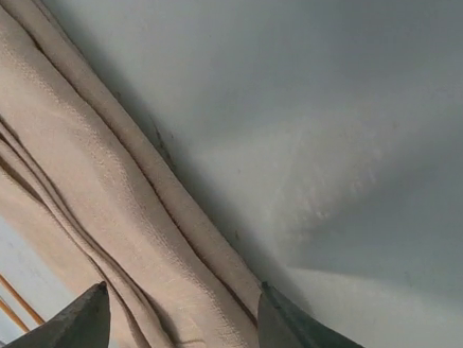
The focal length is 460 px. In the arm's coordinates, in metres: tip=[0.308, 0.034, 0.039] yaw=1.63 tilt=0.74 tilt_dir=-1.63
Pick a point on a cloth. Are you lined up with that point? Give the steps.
Cloth: pixel (27, 123)
Going straight down, the gripper lands at: (241, 240)
Error right in the image ≈ -0.111 m
Error up in the image ≈ 0.008 m
Image right, in the arm's axes = (cos(yaw), sin(yaw)) = (cos(1.63), sin(1.63)) = (-0.059, 0.998)
Image up, in the arm's axes = (-sin(yaw), cos(yaw)) = (-0.998, -0.059)
Move = error right × image right + error up × image up = -0.111 × (-0.059, 0.998) + 0.008 × (-0.998, -0.059) = (-0.001, -0.111) m
Target = tip + move = (0.308, 0.034) + (-0.001, -0.111) = (0.307, -0.077) m
Distance to move = √((-0.001)² + (-0.111)²) = 0.111 m
Lined up (within 0.02 m)? 0.111 ≥ 0.02, so no
